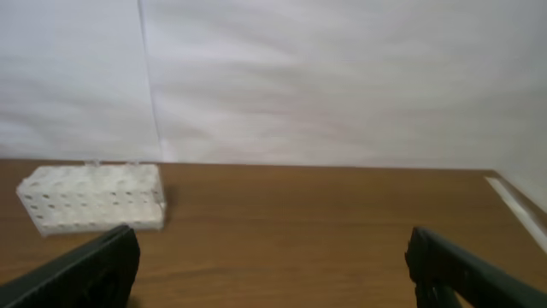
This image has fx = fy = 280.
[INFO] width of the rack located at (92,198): 0.109 m
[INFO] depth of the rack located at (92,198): 0.414 m
